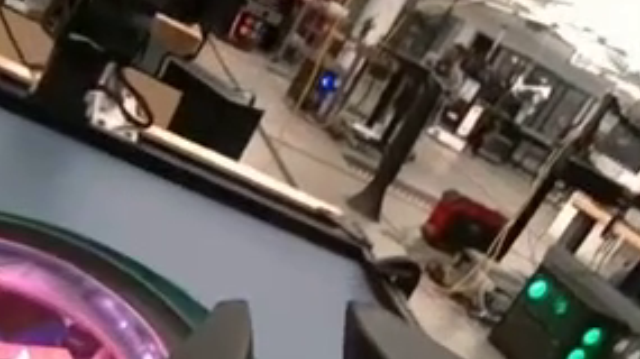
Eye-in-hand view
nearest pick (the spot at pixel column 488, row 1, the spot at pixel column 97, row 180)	The spot at pixel column 97, row 180.
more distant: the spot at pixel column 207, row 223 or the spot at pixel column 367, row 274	The spot at pixel column 367, row 274.
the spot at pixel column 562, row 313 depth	334.4 cm.
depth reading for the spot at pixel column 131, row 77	75.6 cm.
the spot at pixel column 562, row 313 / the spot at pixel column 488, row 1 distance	230.1 cm.
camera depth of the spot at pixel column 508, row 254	416.0 cm.
